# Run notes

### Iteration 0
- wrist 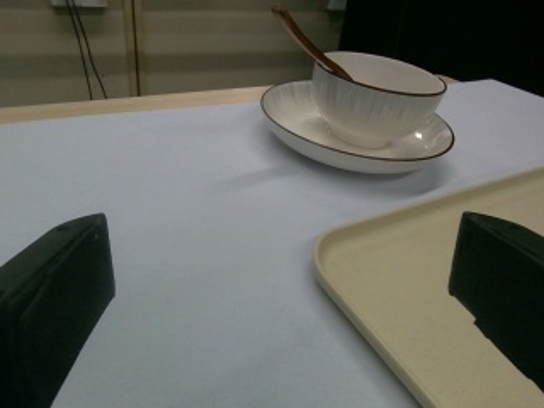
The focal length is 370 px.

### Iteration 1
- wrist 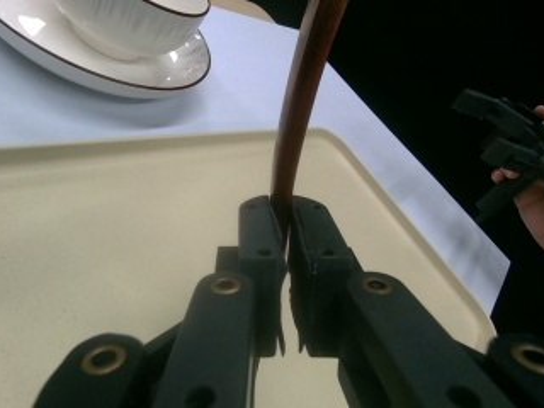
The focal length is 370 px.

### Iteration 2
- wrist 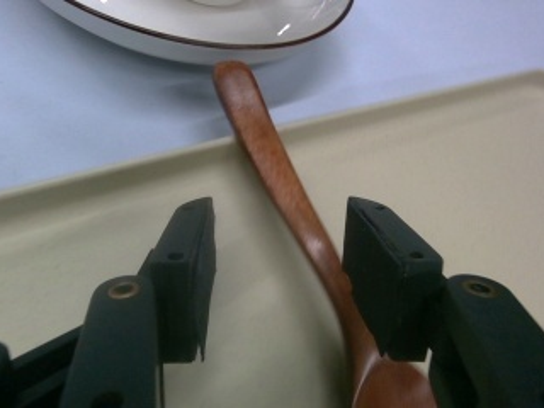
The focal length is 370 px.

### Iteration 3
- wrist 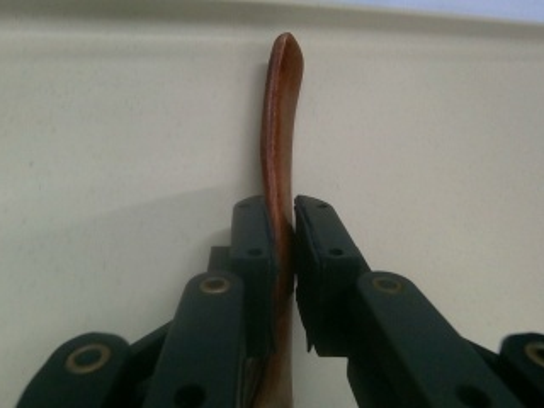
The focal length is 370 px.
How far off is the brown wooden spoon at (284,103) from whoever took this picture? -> 12.4cm
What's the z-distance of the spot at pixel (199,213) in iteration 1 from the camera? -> 23.9cm
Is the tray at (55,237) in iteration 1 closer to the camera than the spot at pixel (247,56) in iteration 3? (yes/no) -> No
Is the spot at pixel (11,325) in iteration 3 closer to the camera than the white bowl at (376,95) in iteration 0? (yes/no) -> Yes
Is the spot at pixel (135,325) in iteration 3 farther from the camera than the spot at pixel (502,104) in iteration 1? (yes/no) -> No
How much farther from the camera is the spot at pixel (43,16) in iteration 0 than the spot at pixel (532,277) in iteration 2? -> 95.2cm
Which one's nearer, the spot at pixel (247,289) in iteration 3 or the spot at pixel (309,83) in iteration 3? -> The spot at pixel (247,289) in iteration 3
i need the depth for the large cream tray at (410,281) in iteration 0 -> 22.6cm
